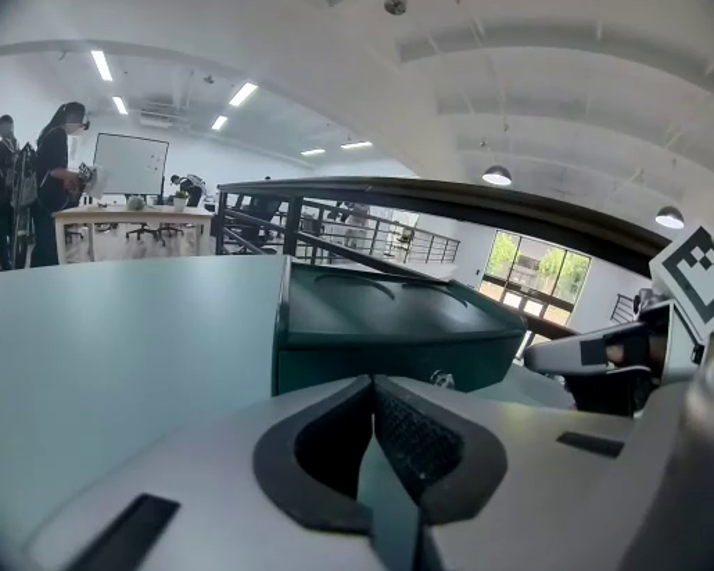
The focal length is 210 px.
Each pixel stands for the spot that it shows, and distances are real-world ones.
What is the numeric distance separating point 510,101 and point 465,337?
4.394 meters

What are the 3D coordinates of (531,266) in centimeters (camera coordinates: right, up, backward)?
(543.1, 54.9, -534.0)

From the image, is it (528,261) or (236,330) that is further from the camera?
(528,261)

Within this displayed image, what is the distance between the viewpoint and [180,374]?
138mm

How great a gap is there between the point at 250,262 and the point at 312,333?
41.2cm

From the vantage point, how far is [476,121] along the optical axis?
3.031 metres

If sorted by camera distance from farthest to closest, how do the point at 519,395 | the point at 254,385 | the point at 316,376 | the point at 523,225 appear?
1. the point at 523,225
2. the point at 519,395
3. the point at 254,385
4. the point at 316,376

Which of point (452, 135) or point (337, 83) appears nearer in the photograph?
point (337, 83)

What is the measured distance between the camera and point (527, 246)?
531.6cm

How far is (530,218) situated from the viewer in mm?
293

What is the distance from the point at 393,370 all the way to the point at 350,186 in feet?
1.840

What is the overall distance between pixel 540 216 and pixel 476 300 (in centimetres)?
21.8

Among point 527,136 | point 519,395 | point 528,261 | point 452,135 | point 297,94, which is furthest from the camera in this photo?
point 528,261

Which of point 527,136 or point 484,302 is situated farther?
point 527,136

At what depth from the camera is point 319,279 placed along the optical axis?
0.656ft

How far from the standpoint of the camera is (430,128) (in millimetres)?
3328

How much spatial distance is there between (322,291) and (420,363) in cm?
9.5

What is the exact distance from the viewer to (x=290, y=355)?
0.106m

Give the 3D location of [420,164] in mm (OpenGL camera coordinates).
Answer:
(1236, 2385, -3642)

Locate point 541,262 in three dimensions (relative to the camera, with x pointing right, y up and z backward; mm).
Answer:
(5648, 665, -5120)

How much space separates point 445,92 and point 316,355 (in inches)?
180.21

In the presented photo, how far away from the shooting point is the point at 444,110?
314.5 cm

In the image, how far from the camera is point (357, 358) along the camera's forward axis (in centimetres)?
12.2
